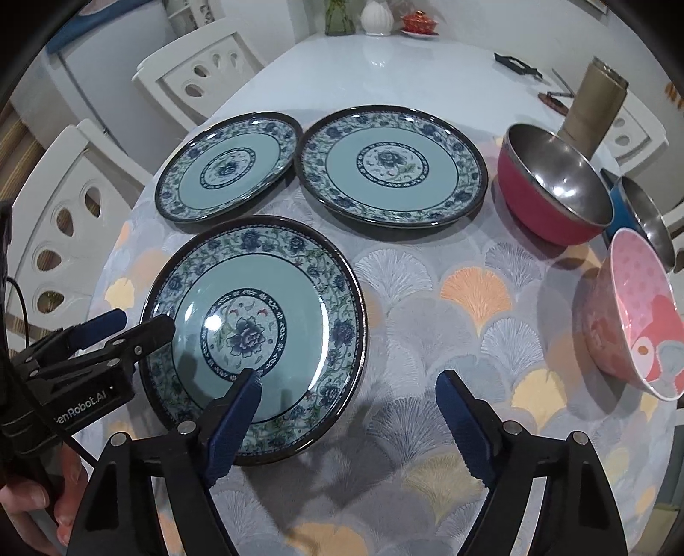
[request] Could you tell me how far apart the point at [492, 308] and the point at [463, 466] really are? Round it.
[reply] ~11 centimetres
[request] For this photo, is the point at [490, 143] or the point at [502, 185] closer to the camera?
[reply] Going with the point at [502, 185].
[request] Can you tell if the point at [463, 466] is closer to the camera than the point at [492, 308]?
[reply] Yes
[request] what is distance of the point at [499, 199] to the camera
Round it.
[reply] Its depth is about 20 centimetres.
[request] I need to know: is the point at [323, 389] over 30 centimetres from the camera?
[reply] No
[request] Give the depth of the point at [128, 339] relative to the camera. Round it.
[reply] Looks like 11 centimetres.
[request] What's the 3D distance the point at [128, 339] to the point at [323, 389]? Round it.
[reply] Roughly 12 centimetres.
